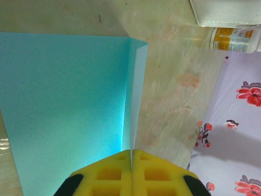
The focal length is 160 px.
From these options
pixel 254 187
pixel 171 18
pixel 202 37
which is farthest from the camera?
pixel 254 187

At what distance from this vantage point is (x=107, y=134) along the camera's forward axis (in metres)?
0.153

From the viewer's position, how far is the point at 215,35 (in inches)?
13.81

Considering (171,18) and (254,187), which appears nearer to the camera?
(171,18)

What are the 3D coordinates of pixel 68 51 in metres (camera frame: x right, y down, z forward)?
(-0.038, -0.028, 0.097)

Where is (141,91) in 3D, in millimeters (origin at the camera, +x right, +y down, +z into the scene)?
(13, -7, 180)

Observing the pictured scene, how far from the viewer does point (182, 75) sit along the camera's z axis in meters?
0.276

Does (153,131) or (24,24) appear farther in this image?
(153,131)

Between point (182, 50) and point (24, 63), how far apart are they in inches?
8.54

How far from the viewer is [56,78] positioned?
0.315 ft

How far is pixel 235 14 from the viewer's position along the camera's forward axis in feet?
0.665

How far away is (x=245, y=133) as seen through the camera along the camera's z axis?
611 mm

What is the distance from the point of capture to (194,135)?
0.590 meters

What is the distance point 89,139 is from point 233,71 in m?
0.700

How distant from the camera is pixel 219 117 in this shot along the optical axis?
0.665 m

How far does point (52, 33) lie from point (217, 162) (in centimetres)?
76.4
